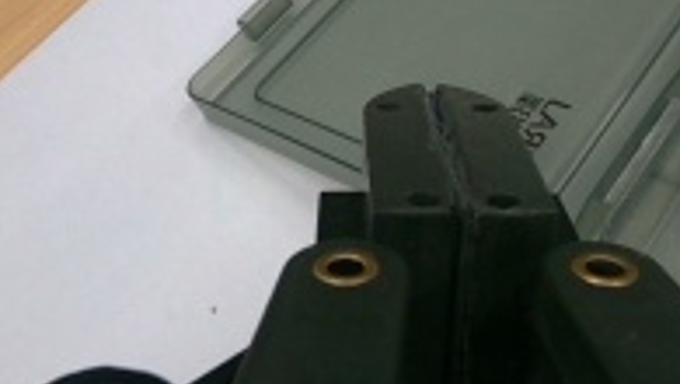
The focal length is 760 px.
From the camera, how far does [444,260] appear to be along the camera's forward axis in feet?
0.286

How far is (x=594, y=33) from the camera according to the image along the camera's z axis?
225 millimetres

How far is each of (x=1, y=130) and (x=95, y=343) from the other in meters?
0.097

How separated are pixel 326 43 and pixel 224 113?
42mm

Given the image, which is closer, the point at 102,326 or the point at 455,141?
the point at 455,141

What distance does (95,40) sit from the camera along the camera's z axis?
0.281 meters

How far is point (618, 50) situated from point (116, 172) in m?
0.159

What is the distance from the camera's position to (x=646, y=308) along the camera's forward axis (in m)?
0.070

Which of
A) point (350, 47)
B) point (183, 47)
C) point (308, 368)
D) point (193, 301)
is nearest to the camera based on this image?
point (308, 368)

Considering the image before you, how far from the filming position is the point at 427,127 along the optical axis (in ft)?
0.353

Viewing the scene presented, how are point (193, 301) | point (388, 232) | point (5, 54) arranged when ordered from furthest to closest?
point (5, 54)
point (193, 301)
point (388, 232)

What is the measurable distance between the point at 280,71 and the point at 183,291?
3.05 inches

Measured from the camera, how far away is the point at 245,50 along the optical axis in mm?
252

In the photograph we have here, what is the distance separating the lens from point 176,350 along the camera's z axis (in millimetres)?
205

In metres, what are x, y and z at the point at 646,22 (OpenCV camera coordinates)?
(0.092, -0.051, 0.222)

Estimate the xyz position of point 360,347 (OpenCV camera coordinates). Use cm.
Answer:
(0.2, 1.4, 6.7)

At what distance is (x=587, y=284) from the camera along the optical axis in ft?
0.244

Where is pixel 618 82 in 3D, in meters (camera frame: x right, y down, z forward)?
(0.080, -0.031, 0.212)

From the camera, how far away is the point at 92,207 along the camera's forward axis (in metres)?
0.239

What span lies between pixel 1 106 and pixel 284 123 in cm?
11.0

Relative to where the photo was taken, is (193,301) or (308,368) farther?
(193,301)

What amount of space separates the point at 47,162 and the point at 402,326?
0.693 ft

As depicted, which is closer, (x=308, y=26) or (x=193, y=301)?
(x=193, y=301)
